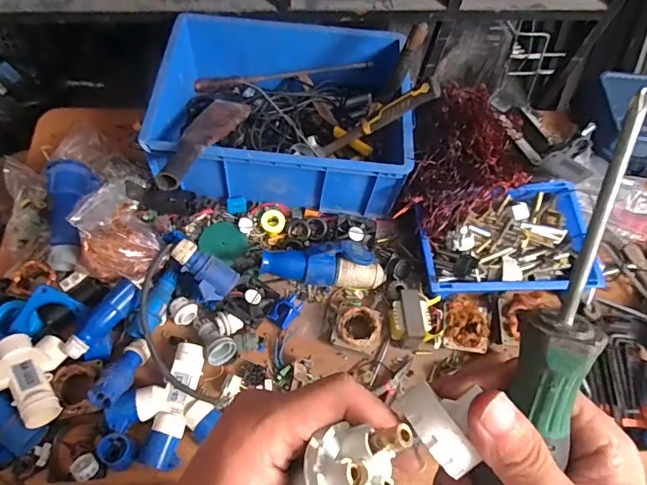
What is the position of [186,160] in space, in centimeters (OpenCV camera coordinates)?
(-21.7, -12.9, 70.5)

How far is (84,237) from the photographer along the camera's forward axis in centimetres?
71.1

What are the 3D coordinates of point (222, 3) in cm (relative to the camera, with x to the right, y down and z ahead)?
(-21.3, -50.2, 93.7)

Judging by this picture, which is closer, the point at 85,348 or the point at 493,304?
the point at 85,348

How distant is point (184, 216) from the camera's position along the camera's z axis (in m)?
0.866

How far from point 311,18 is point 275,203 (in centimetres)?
42.6

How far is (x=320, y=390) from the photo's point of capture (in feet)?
0.591

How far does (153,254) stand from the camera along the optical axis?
29.85 inches

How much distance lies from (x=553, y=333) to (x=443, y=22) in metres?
1.052

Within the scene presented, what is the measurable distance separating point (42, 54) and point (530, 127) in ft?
5.450

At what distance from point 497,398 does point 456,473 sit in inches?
1.48

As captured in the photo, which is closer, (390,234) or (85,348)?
(85,348)

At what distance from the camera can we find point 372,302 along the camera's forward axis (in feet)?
2.916

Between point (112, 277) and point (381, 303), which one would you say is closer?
point (112, 277)

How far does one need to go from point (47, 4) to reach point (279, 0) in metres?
0.482

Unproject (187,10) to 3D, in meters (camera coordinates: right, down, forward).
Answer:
(-0.285, -0.484, 0.927)

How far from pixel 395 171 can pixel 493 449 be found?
2.207 feet

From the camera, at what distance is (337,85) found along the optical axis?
99.7 cm

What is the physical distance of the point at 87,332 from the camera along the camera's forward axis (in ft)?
2.366

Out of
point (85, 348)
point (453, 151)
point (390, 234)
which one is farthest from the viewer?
point (390, 234)

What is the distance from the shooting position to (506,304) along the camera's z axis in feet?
2.823

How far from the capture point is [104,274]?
2.480 feet

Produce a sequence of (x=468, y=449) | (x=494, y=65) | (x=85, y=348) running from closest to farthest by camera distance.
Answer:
1. (x=468, y=449)
2. (x=85, y=348)
3. (x=494, y=65)
